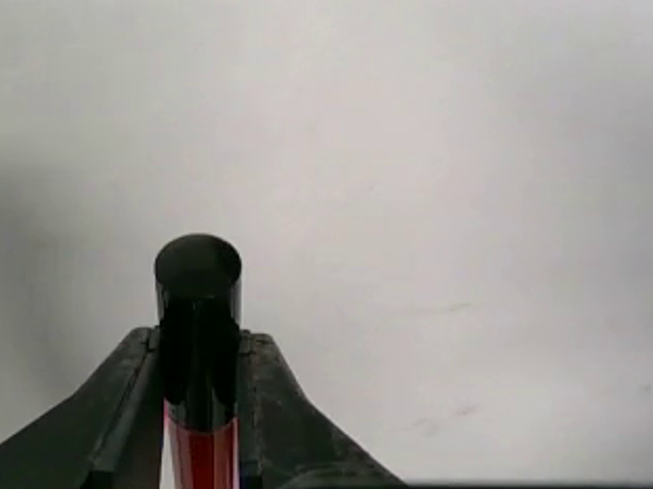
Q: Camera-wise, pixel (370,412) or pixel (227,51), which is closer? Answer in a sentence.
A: Pixel (227,51) is closest.
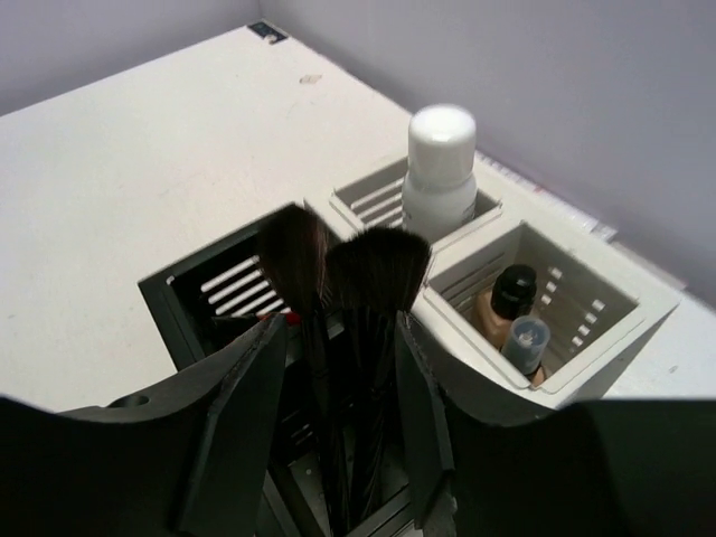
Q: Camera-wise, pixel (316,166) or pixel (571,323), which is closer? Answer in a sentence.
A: Pixel (571,323) is closest.
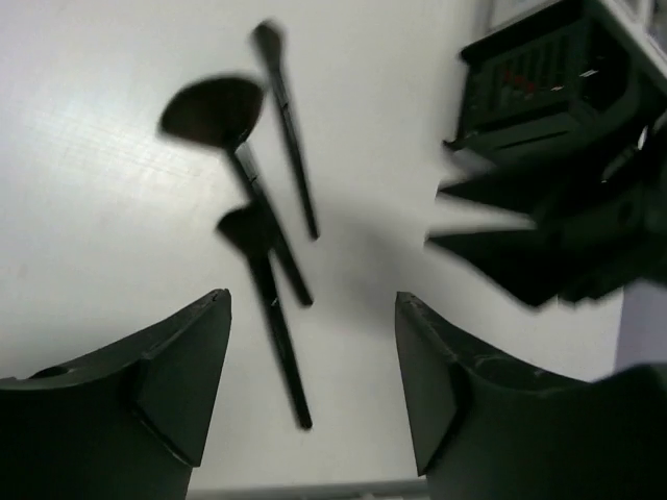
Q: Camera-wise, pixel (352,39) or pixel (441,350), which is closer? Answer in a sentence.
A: Pixel (441,350) is closest.
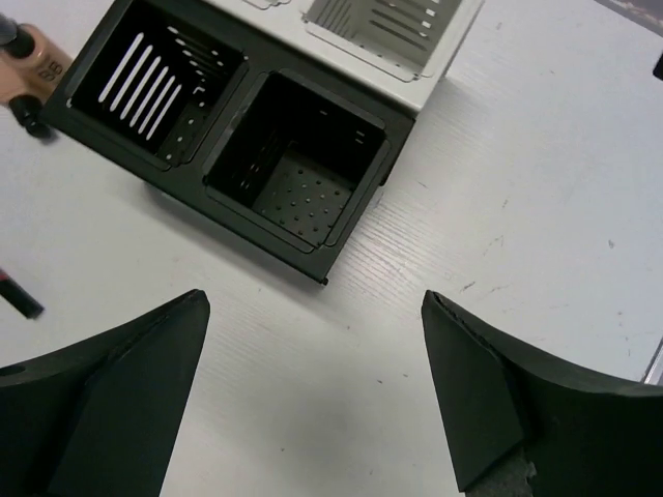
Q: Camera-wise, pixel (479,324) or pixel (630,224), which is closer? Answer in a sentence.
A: Pixel (479,324) is closest.
